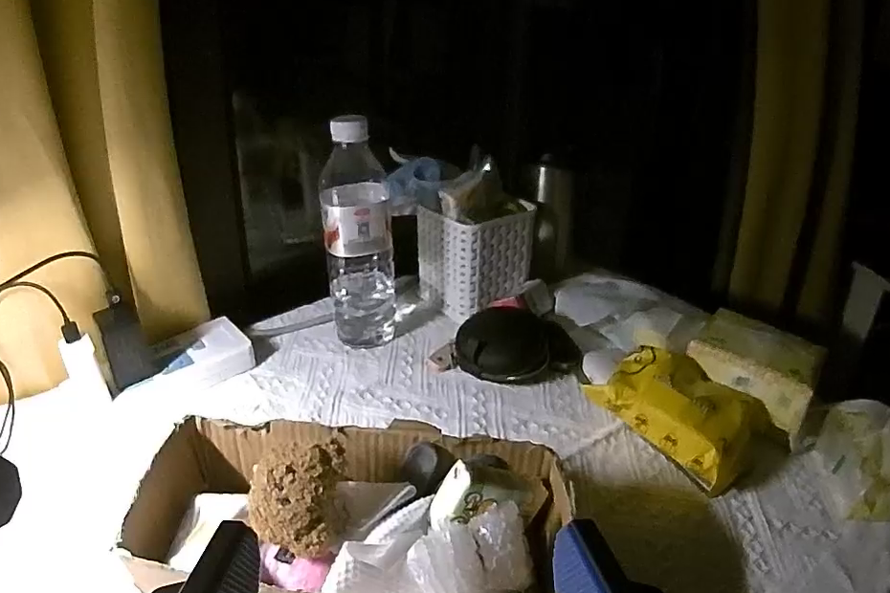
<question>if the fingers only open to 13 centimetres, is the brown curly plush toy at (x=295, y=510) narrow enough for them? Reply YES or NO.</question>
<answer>YES</answer>
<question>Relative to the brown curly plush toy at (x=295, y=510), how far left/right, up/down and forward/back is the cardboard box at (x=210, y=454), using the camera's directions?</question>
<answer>left: 8.0 centimetres, up: 1.9 centimetres, forward: 8.3 centimetres</answer>
